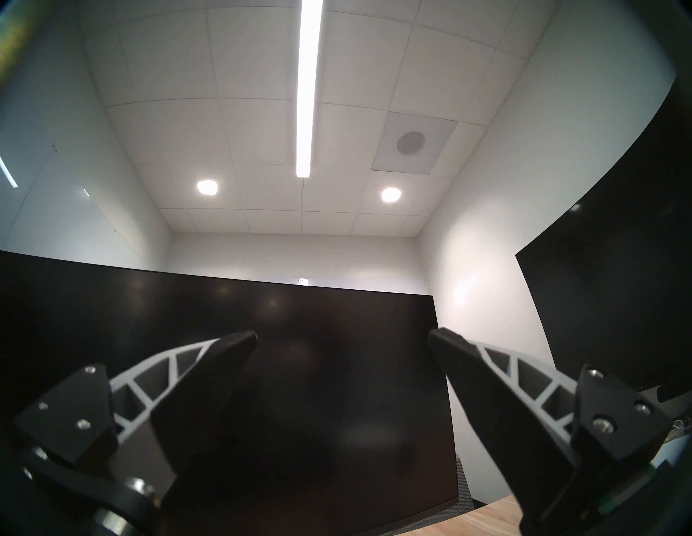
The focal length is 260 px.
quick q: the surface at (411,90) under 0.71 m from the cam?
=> no
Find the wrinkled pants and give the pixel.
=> This photo doesn't show any wrinkled pants.
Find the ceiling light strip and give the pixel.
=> (309,90)
